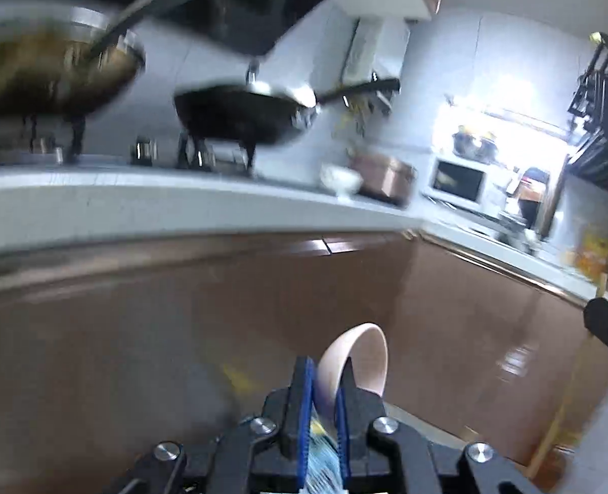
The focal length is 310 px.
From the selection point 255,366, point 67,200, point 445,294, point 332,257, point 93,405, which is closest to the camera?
point 67,200

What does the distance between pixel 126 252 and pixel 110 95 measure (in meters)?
0.300

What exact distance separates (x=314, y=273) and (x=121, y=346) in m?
0.320

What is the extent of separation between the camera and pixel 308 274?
479 millimetres

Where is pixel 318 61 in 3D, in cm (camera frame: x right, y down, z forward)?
(4.7, -79.7, 115.7)

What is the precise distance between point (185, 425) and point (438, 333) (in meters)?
0.892

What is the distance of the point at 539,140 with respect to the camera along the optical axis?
3.880 ft

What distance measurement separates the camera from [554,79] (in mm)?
1046

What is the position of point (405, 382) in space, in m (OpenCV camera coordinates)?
(0.381, 0.507, 1.046)

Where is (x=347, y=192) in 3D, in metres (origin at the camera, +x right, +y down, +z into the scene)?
(0.177, -0.227, 1.258)

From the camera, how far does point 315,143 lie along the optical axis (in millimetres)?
1334

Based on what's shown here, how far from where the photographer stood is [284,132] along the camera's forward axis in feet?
1.996

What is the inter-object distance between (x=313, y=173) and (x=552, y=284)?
1073 mm

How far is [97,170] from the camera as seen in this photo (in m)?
0.213

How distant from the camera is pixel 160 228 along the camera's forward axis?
241mm

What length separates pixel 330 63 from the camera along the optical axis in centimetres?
120.9

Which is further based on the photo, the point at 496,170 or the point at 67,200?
the point at 496,170

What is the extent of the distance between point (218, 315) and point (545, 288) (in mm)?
950

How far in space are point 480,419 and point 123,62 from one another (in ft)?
4.466

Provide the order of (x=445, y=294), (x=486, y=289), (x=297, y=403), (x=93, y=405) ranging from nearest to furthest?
(x=297, y=403) → (x=93, y=405) → (x=486, y=289) → (x=445, y=294)

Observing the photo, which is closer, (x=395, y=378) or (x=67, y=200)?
(x=67, y=200)

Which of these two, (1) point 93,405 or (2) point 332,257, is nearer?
(1) point 93,405

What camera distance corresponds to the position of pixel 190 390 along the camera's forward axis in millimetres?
332
